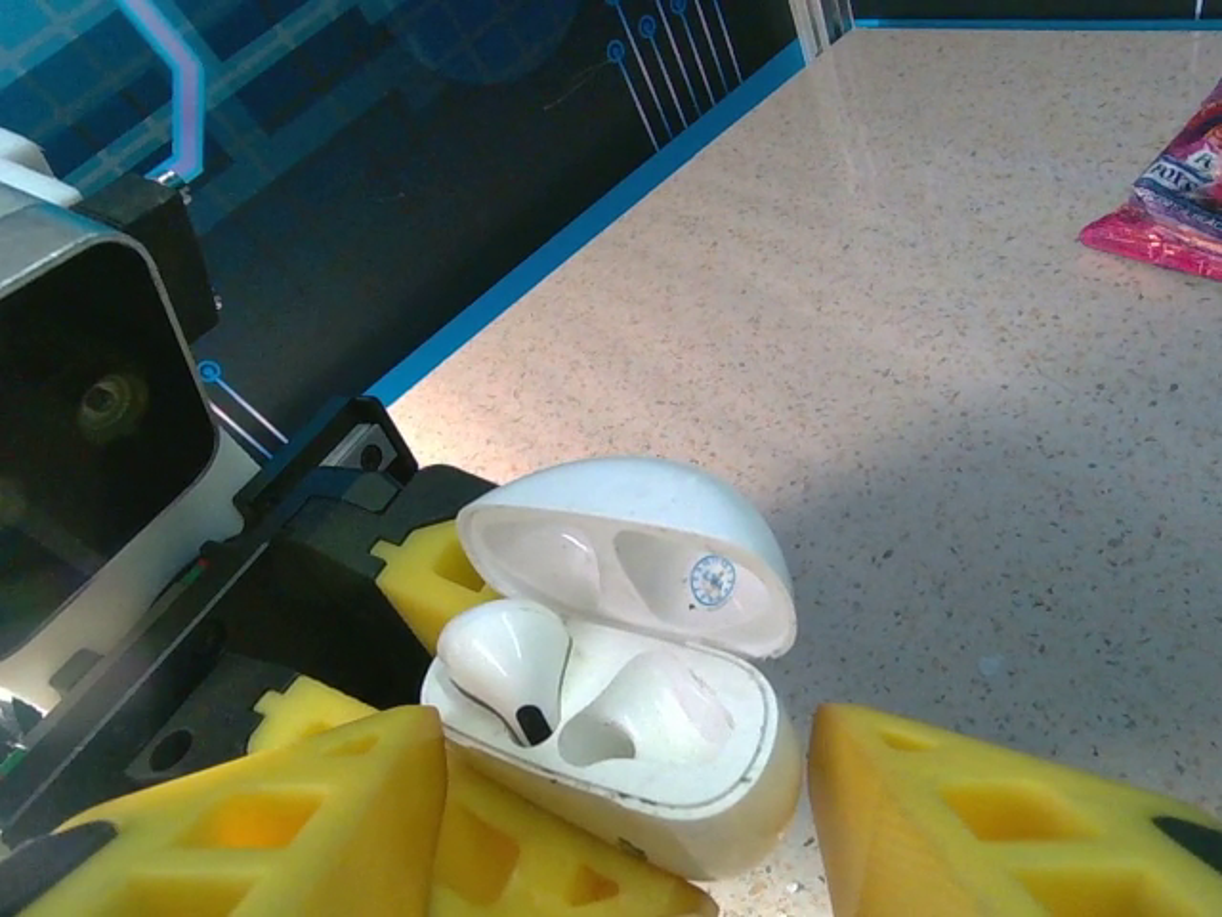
Question: Guess how far the snack bag at pixel 1169,224 is from the lens.
Answer: Its depth is about 0.35 m.

Question: Please report the distance between the lens and the earbud at pixel 506,648.
Answer: It's roughly 0.09 m from the lens.

Question: From the camera, how far is the case at pixel 673,755?
Answer: It's 0.08 m away.

